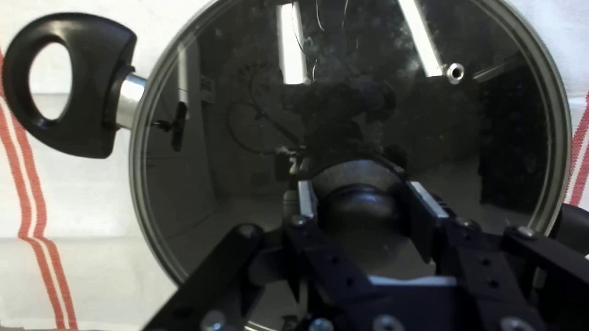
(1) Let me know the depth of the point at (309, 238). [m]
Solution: 0.113 m
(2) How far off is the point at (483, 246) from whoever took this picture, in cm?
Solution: 10.7 cm
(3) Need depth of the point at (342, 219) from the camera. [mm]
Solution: 140 mm
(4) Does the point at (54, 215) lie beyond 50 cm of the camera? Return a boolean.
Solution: false
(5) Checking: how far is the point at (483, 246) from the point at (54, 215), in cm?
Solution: 37.0 cm
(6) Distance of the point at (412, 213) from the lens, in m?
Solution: 0.154 m
